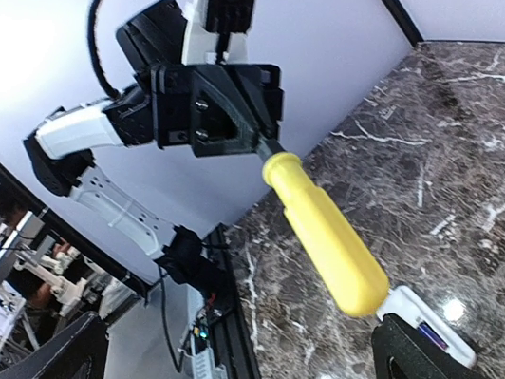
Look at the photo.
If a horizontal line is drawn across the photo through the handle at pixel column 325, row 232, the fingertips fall below it.
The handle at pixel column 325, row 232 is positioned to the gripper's right.
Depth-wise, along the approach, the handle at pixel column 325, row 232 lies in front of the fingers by 3 cm.
